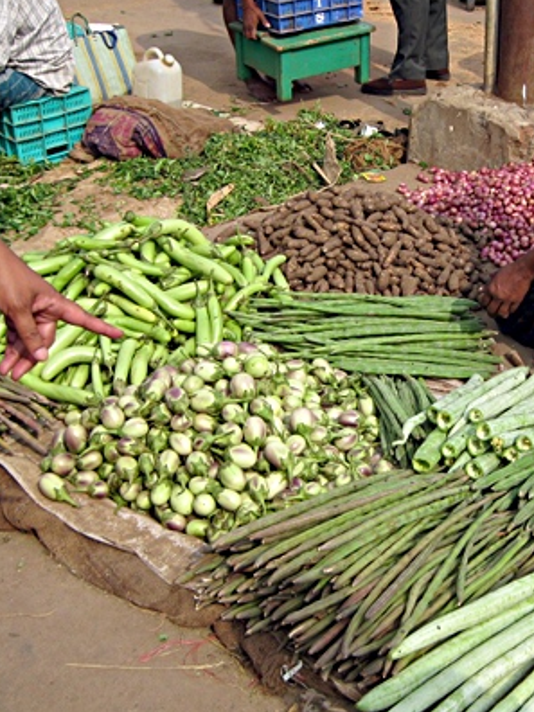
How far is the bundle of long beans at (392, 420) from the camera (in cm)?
347.9
